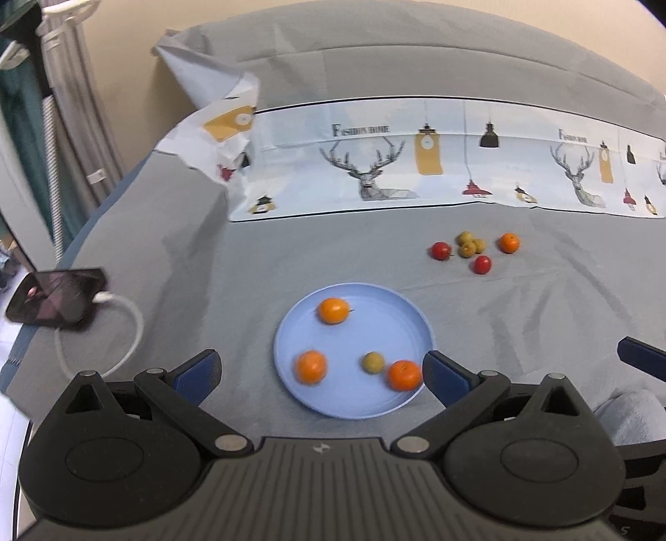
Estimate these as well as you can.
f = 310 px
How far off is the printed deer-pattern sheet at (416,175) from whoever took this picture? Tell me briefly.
The camera is separated from the printed deer-pattern sheet at (416,175) by 25.9 inches.
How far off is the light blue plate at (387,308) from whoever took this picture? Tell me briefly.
The camera is separated from the light blue plate at (387,308) by 16.0 inches.
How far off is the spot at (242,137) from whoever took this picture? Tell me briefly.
The camera is separated from the spot at (242,137) by 23.0 inches.
